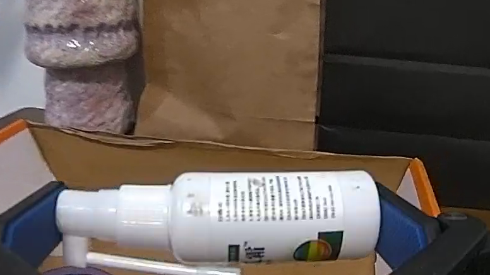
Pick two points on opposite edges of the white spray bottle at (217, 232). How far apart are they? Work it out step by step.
Physical size ≈ 2.5 cm
Opposite edges: (217, 173), (218, 266)
Size in the image = √((218 - 217)² + (266 - 173)²) = 93 px
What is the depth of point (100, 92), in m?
0.506
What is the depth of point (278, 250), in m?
0.113
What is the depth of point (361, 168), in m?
0.319
